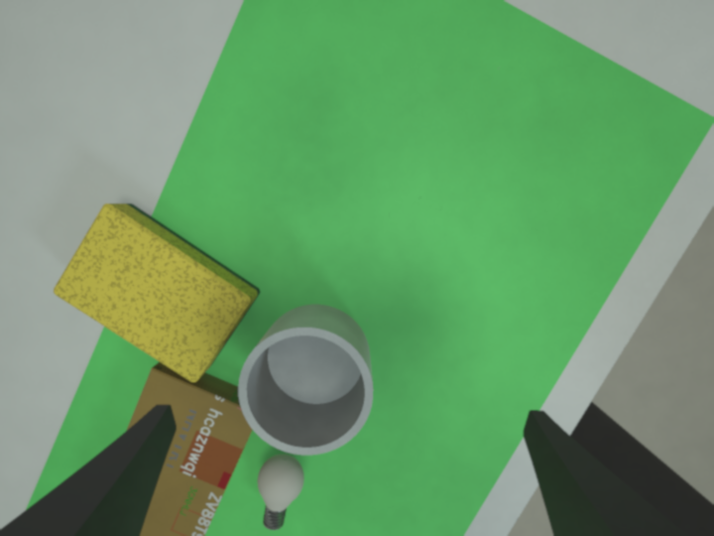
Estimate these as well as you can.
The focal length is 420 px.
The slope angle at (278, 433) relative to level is 89 deg.
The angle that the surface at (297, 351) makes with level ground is 0 deg.
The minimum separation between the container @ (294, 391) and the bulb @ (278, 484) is 2.9 cm.
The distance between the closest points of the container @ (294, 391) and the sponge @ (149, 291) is 1.7 cm.
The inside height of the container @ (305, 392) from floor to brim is 4.9 cm.
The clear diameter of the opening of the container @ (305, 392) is 6.2 cm.
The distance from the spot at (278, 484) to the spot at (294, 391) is 5.4 cm.
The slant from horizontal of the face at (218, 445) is 0 deg.
